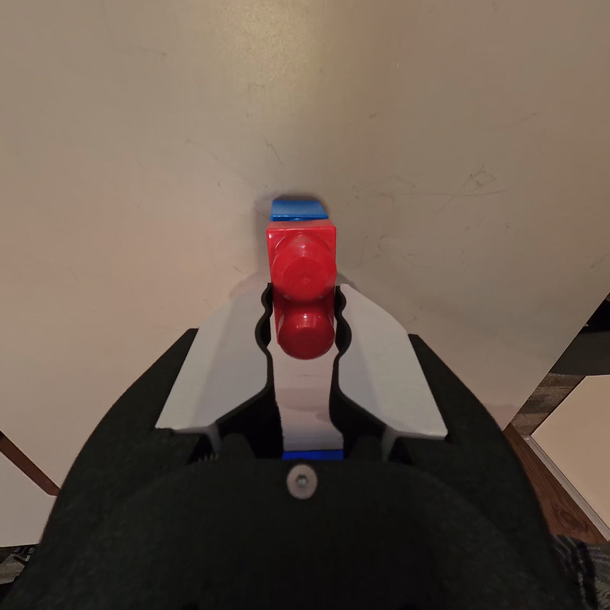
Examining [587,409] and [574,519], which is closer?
[574,519]

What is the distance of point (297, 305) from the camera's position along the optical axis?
0.390ft

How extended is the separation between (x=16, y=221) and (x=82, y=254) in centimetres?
3.7

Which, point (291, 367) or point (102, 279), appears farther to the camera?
point (291, 367)

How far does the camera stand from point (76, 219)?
162mm

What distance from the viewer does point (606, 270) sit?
0.218m

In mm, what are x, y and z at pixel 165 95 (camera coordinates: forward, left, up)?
(133, 73, 109)

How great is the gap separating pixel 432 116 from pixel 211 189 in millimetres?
137

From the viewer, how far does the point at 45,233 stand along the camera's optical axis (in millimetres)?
164

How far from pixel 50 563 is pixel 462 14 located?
0.237 metres

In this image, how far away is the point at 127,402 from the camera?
0.219 ft

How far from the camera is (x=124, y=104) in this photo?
13.4 cm

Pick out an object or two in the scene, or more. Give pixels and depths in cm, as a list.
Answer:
- table [132, 165]: 14.9 cm
- red block [302, 264]: 10.1 cm
- blue block [298, 209]: 14.1 cm

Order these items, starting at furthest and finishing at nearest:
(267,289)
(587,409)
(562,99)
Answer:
(587,409) > (562,99) > (267,289)

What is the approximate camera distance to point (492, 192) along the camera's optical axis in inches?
6.87

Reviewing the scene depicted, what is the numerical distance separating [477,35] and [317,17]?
0.273ft

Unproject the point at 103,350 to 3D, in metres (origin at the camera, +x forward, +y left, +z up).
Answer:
(0.219, 0.172, -0.039)

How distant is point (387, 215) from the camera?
6.97 inches
